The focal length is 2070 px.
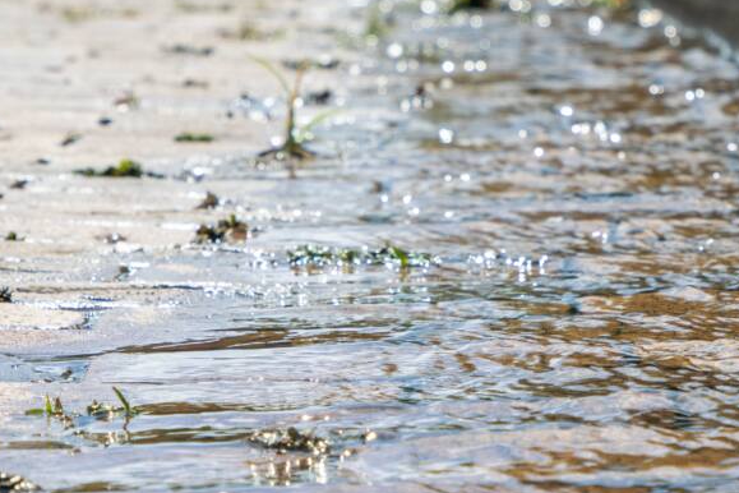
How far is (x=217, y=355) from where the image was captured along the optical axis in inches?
125

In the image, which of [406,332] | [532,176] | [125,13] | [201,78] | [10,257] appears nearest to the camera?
[406,332]

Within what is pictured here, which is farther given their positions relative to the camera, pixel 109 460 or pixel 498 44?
pixel 498 44

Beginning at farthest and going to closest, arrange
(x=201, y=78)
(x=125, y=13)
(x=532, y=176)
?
(x=125, y=13), (x=201, y=78), (x=532, y=176)

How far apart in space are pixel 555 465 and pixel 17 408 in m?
0.78

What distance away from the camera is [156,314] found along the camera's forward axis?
11.3 feet

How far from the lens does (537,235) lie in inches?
161

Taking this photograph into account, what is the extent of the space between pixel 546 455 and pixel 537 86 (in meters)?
3.88

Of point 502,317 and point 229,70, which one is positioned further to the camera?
point 229,70

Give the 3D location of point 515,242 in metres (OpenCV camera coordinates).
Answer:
(0.28, -0.01, 4.03)

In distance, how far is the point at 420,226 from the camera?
4190 millimetres

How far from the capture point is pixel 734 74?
21.7 feet

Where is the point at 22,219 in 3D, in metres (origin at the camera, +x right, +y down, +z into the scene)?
(-0.71, -0.06, 4.26)

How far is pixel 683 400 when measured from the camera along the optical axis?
2.88 m

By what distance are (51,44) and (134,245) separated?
3.70 m

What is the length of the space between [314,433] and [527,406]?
0.32 meters

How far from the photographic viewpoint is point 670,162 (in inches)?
195

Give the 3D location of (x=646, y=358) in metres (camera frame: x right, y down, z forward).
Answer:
(0.42, 0.17, 3.11)

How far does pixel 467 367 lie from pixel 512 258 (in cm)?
82

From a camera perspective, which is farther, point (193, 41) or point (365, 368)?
point (193, 41)

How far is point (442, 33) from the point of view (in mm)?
8232

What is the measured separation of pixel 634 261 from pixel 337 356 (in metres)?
0.89

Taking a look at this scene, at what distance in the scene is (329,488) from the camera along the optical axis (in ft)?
8.28
